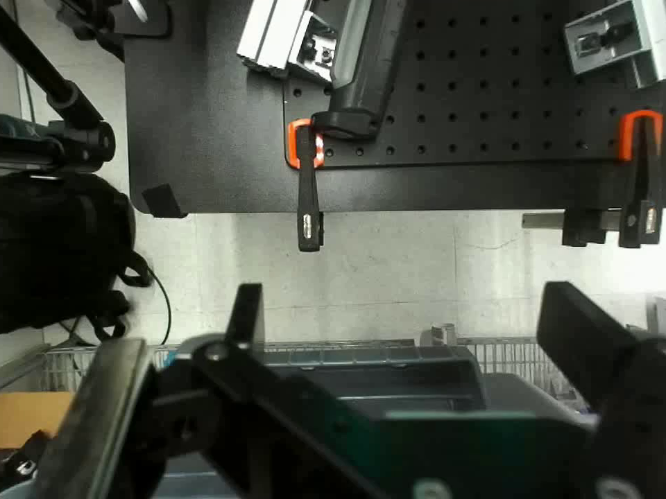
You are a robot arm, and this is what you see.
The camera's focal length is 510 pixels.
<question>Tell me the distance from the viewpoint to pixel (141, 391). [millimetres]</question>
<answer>Approximately 100 mm</answer>
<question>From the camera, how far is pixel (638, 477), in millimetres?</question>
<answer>Approximately 75 mm</answer>
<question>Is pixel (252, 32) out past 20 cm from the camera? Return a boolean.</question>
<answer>True</answer>
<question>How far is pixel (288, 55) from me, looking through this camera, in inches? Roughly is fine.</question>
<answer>Approximately 15 in</answer>
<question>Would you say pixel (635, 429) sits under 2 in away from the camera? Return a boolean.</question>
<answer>False</answer>
